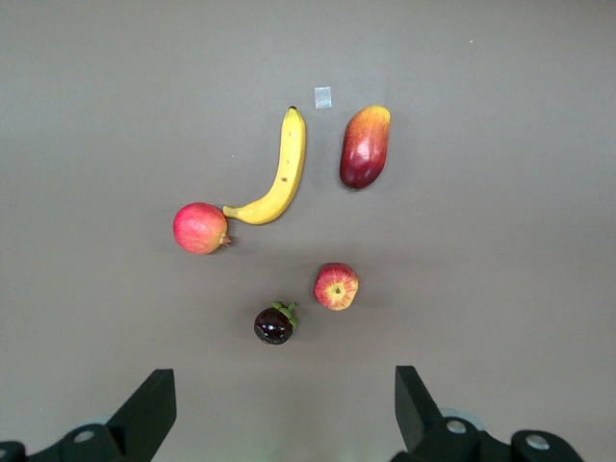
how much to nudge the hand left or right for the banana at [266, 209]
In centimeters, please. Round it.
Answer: left: 6 centimeters
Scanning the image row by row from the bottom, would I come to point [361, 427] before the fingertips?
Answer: yes
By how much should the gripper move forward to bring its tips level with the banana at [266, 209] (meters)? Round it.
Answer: approx. 0.40 meters
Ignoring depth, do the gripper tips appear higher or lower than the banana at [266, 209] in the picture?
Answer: lower
